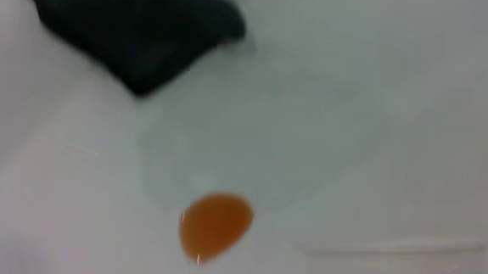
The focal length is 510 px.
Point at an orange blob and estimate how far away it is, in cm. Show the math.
Location: (217, 220)
Opposite edges: (181, 244), (247, 203)
Apparent size = sqrt((247 - 181)^2 + (244 - 203)^2) = 78 px
Real size ≈ 4.0 cm
Distance from the camera = focal length * real size / apparent size = 510 * 4.0 / 78 = 26.2 cm
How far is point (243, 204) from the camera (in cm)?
27.8
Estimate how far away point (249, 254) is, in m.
0.265
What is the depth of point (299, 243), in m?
0.268
